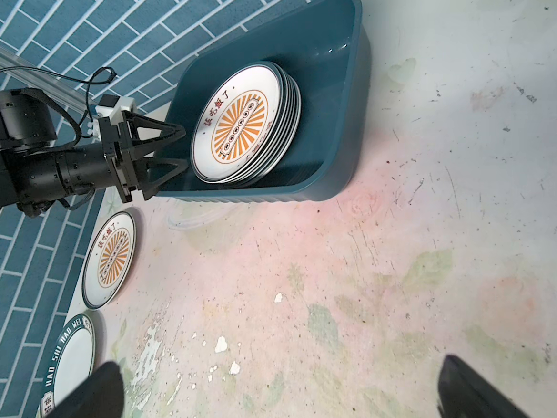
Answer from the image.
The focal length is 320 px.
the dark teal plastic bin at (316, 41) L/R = right
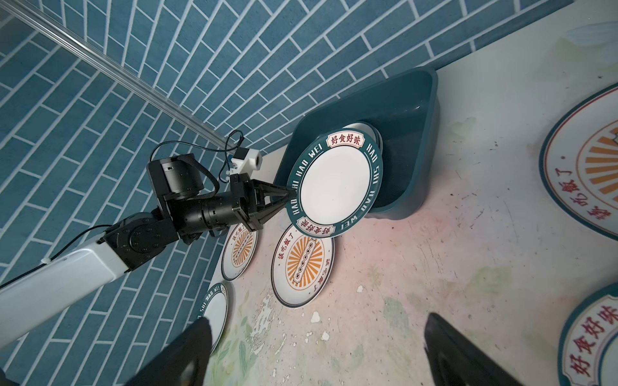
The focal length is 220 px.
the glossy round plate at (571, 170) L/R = right
